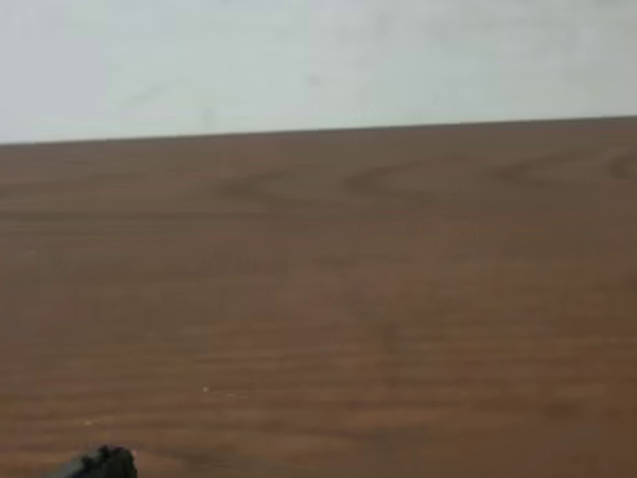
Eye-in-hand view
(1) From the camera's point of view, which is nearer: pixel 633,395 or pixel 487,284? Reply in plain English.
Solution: It looks like pixel 633,395 is nearer.
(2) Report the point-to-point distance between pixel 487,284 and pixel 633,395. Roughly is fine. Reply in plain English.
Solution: Approximately 111 millimeters.
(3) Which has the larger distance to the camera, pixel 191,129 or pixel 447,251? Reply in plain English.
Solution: Pixel 191,129 is further away.
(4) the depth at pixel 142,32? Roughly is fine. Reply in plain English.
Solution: 555 millimeters.
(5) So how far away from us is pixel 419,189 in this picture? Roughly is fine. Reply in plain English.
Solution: The depth is 511 millimeters.
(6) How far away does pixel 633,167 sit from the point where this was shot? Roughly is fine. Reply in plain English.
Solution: That's 526 millimeters.
